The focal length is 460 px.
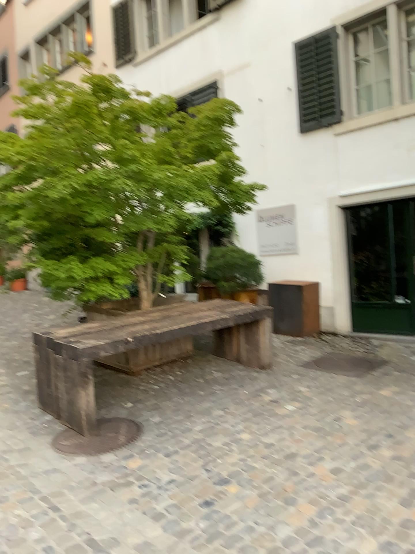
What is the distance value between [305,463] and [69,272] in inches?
109

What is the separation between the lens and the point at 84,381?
381cm

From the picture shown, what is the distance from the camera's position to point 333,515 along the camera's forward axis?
256cm

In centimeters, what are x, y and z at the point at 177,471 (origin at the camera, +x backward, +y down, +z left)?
(-312, 133, 21)

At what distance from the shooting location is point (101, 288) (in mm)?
4785

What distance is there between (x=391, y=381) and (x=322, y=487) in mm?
2286

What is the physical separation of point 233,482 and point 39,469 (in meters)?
1.37

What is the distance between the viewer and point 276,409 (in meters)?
4.14

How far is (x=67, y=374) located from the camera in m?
3.93

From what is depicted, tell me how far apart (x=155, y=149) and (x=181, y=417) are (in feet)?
8.40

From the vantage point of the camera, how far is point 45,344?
4.19m

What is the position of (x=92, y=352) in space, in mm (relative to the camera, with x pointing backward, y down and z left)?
(-3871, 648, 968)

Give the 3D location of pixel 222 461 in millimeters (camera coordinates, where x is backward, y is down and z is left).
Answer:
(-3236, 1300, -100)

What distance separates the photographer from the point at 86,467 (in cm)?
323

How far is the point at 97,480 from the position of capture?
3.05 meters

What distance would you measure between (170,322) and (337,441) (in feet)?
6.36

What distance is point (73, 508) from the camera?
8.94 feet
